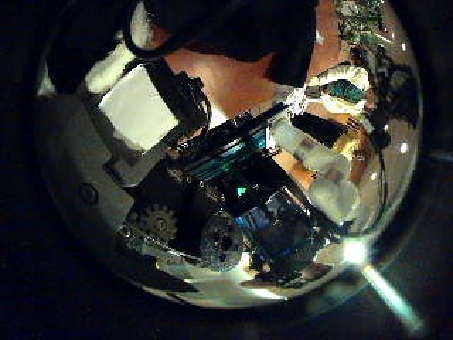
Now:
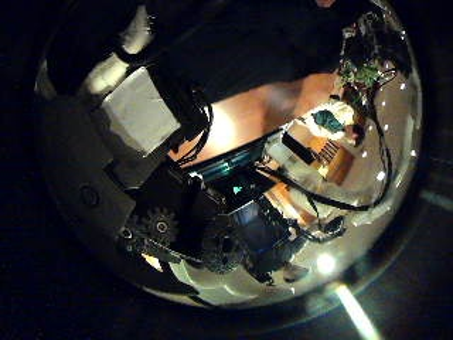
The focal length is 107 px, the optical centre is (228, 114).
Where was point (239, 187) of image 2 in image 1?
[243, 189]
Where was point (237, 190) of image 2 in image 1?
[241, 191]
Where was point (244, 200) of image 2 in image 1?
[247, 204]
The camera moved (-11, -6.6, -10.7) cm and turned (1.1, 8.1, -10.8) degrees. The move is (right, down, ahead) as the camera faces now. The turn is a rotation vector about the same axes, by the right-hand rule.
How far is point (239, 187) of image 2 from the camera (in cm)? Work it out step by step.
Same point in image 1: (243, 189)
Lens distortion: too large to triangulate
Estimated depth ≈ 50.6 cm
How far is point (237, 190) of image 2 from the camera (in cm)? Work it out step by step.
Same point in image 1: (241, 191)
Lens distortion: too large to triangulate
Estimated depth ≈ 48.8 cm
